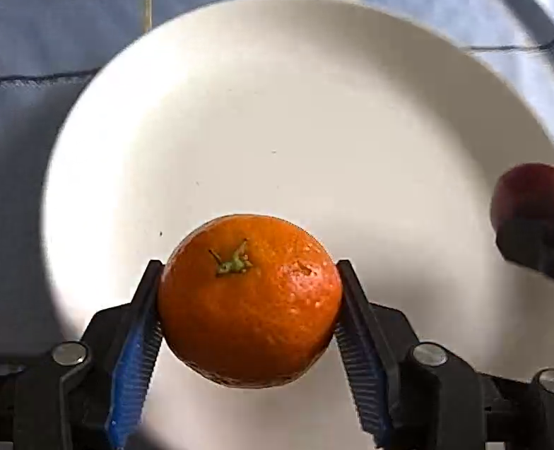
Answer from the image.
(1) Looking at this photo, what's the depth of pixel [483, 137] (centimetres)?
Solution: About 23.3 cm.
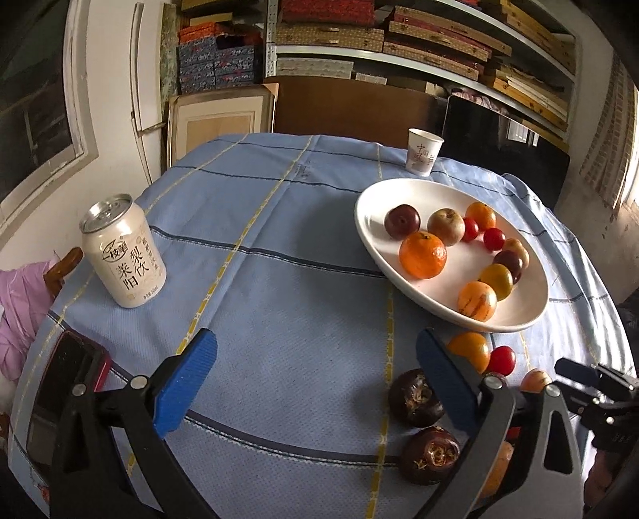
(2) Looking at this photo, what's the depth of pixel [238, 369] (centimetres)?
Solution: About 15.9 cm.
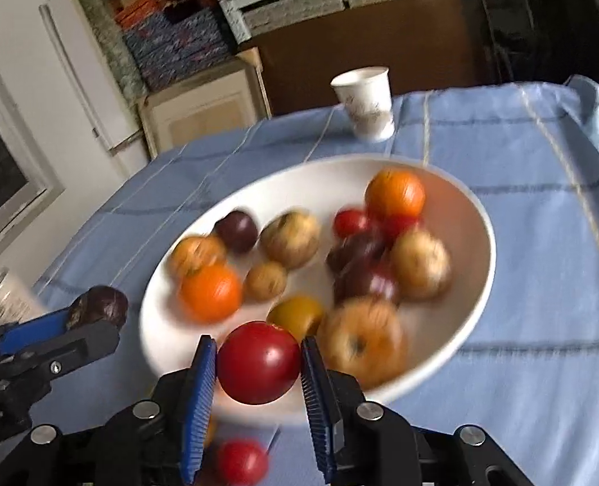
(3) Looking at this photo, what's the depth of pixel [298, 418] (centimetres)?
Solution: About 14.2 cm.
